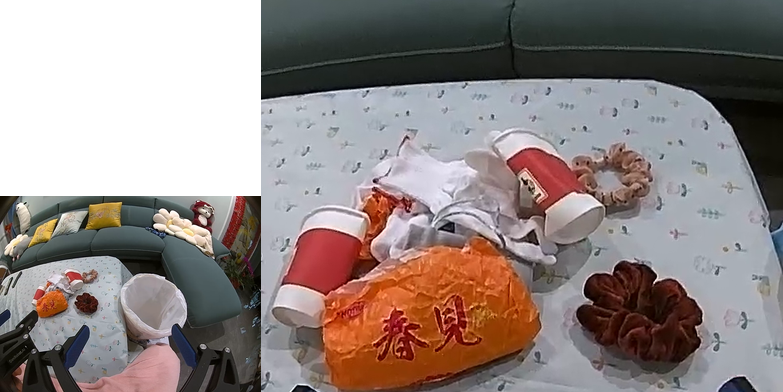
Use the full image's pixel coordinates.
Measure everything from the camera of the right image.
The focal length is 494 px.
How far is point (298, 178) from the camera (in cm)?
47.0
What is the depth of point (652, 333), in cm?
30.9
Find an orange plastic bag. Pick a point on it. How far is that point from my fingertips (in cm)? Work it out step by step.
Where the fingertips would meet: at (516, 371), depth ≈ 13.1 cm
Orange plastic bag: at (432, 320), depth ≈ 30.6 cm
Ahead = object depth - fingertip depth = 30.6 - 13.1 = 17.5 cm
Right of the fingertips ≈ -5.3 cm
Down from the fingertips ≈ 1.4 cm
Distance = √(ahead² + right² + down²) = √(17.5² + (-5.3)² + 1.4²) = 18.3 cm
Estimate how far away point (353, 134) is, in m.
0.511
